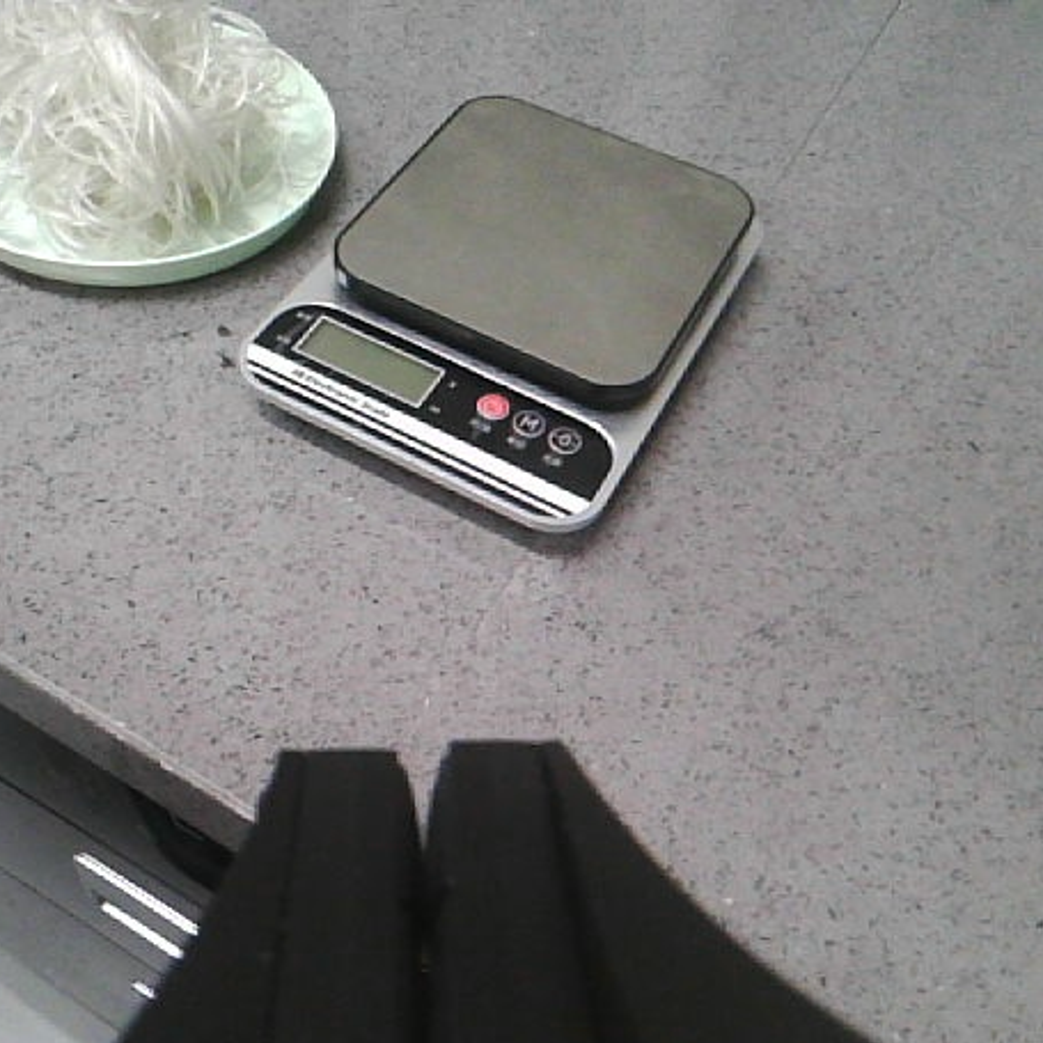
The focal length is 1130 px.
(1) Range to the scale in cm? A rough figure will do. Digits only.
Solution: 42
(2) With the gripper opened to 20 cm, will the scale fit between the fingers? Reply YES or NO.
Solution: YES
